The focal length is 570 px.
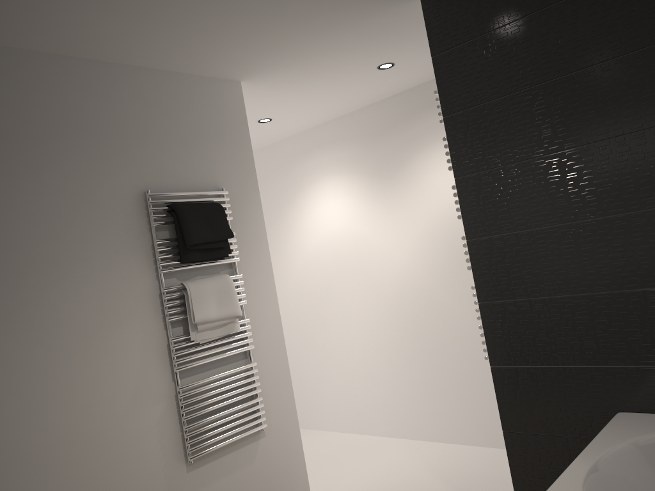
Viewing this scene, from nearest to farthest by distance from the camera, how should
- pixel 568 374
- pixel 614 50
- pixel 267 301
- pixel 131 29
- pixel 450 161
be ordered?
pixel 614 50, pixel 568 374, pixel 131 29, pixel 450 161, pixel 267 301

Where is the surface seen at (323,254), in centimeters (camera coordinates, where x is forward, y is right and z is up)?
(471, -3, -23)

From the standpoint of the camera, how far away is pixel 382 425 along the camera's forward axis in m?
4.42

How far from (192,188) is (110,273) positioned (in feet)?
2.05

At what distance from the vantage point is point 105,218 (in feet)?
8.32

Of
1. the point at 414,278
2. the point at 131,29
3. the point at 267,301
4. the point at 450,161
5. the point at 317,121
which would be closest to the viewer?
the point at 131,29

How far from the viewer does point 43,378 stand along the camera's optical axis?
2.24 metres

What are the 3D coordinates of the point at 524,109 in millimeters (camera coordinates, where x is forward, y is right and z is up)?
(2290, 797, 476)

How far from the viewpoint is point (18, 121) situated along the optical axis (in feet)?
7.66

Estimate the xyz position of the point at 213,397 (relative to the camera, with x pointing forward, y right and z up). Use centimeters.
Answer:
(279, -56, -84)

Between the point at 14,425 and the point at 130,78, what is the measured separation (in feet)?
5.26

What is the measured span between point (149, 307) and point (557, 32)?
6.85 ft

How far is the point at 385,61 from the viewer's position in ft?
11.0

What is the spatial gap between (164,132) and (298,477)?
1.97 m

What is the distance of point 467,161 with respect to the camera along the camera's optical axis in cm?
247

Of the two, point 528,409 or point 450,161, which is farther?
point 450,161

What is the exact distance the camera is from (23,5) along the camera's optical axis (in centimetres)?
206

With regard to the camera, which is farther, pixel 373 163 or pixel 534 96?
pixel 373 163

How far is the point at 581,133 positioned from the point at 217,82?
1.91 m

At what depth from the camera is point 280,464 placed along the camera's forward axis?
9.90 feet

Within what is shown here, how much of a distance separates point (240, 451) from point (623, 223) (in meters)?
2.05

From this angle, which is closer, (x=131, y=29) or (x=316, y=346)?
(x=131, y=29)

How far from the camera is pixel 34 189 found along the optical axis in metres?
2.33
